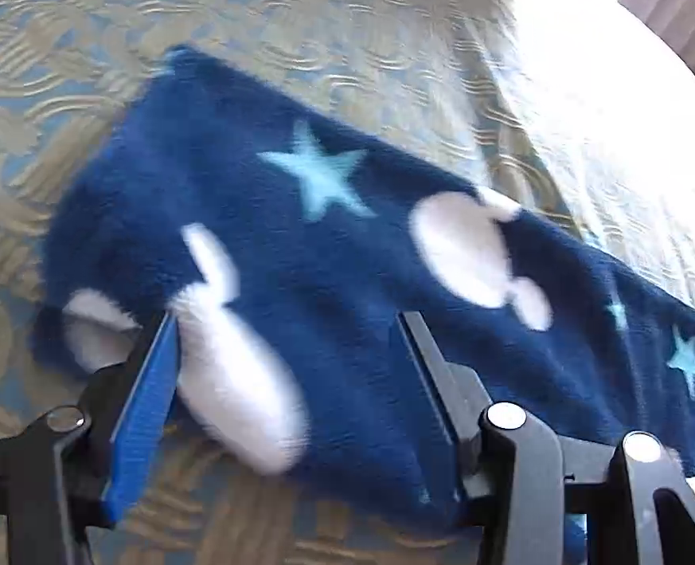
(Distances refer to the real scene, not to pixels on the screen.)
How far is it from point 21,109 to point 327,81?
0.188 meters

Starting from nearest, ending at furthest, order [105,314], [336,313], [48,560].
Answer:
[48,560]
[105,314]
[336,313]

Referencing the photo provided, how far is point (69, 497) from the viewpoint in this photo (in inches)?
2.45

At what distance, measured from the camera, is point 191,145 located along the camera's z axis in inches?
7.13

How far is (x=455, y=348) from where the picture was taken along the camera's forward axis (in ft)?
0.671

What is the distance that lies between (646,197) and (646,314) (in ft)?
0.751

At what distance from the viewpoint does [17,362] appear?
137 millimetres

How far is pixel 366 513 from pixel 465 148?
249 mm

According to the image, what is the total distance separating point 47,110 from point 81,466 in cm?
19.2

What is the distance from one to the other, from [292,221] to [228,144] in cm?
4.3

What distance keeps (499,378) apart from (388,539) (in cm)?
8.5

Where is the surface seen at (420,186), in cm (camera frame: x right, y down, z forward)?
(3.7, -4.7, 23.8)

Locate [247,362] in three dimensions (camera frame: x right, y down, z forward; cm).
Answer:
(-3.0, 2.5, 14.6)

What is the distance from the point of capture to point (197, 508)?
0.144 metres

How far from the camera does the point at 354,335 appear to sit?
17.6 cm

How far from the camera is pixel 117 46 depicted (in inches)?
9.10

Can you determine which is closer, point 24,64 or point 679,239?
point 24,64

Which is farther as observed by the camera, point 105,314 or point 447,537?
point 447,537

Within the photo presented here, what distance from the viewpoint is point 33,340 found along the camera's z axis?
14.4 centimetres

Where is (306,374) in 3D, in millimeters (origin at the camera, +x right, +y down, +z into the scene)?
(-13, 30, 158)

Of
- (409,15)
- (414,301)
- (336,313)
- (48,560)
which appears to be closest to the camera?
(48,560)

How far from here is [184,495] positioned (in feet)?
0.474

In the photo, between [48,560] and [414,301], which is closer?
[48,560]
